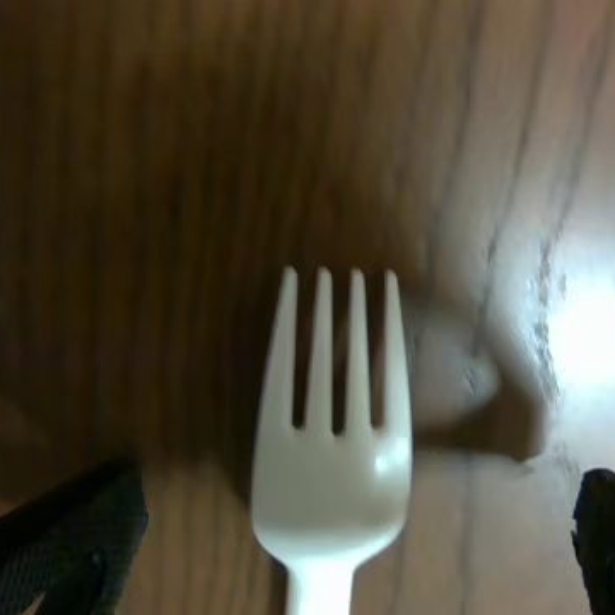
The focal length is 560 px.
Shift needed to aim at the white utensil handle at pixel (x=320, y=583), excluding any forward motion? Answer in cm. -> 0.6 centimetres left, 1.5 centimetres down
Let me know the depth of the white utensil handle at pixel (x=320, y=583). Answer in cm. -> roughly 9.9 centimetres
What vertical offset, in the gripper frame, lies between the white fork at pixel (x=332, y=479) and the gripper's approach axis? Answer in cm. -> 1.1 centimetres up
